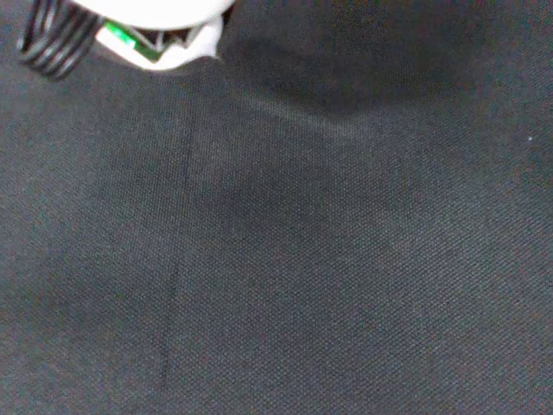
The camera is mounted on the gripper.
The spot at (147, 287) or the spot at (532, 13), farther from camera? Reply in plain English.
In terms of distance to the camera, between the spot at (147, 287) and the spot at (532, 13) the larger belongs to the spot at (532, 13).
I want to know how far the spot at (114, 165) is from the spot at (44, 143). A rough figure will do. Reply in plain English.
Measured in 3D, the distance from the spot at (114, 165) to the spot at (44, 143) is 22 millimeters.
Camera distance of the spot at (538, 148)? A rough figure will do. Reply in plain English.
Seen from the camera, the spot at (538, 148) lies at a depth of 144 millimeters.
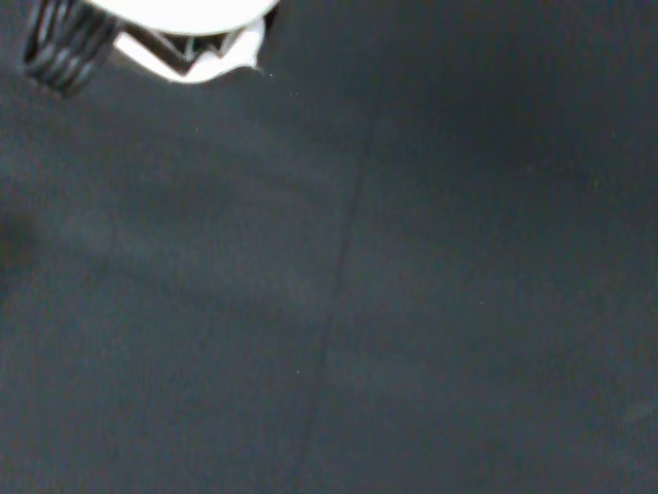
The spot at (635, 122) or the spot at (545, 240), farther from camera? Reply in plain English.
In terms of distance to the camera, between the spot at (635, 122) and the spot at (545, 240) the larger belongs to the spot at (635, 122).
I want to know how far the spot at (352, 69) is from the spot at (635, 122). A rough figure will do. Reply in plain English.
Measured in 3D, the distance from the spot at (352, 69) to the spot at (635, 122) is 238 millimeters.
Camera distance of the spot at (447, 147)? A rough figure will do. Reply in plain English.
Seen from the camera, the spot at (447, 147) lies at a depth of 420 millimeters.
